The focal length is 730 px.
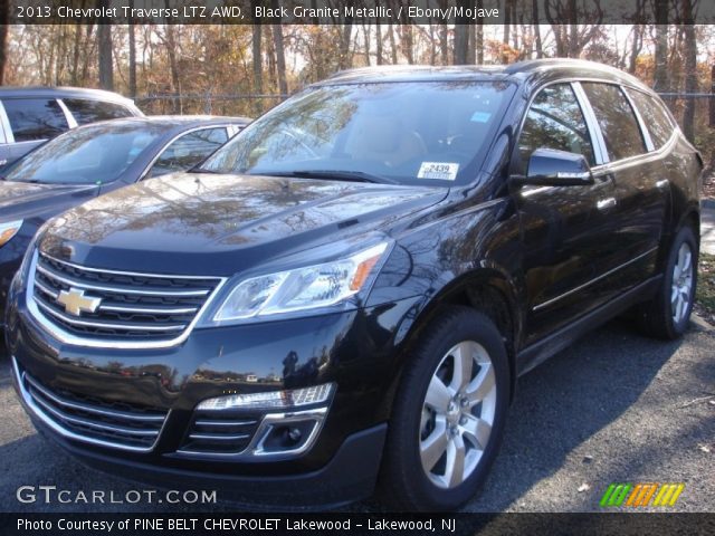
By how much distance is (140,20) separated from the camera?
30.7 meters

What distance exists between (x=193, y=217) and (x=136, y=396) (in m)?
0.81

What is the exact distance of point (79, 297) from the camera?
8.65 feet

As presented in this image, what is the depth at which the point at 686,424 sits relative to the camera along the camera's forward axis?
388cm

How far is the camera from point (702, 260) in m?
7.46

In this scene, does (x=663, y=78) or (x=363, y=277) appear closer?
(x=363, y=277)

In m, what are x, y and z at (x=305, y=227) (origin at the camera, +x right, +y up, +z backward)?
(-0.20, 0.15, -2.77)

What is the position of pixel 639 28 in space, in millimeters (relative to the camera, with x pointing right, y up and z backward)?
(10643, 9042, -27641)

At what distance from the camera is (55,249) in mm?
2904

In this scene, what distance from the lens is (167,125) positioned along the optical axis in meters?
6.20

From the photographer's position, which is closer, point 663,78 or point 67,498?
point 67,498

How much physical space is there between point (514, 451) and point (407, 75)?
2141 millimetres

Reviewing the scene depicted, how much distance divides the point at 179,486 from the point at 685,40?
727 inches

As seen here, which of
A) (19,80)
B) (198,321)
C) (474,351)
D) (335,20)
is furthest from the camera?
(19,80)

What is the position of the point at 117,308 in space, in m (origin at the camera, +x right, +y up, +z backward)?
(-0.83, -0.14, -2.54)

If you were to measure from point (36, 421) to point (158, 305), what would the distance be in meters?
0.82

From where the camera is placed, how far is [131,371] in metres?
2.46

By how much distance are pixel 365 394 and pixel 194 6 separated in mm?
28479

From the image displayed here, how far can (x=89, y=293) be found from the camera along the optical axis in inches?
103

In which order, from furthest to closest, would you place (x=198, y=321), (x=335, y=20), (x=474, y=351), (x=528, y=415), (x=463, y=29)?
1. (x=335, y=20)
2. (x=463, y=29)
3. (x=528, y=415)
4. (x=474, y=351)
5. (x=198, y=321)

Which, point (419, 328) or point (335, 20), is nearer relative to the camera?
point (419, 328)

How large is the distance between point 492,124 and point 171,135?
10.8ft

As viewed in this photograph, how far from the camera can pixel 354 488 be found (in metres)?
2.53
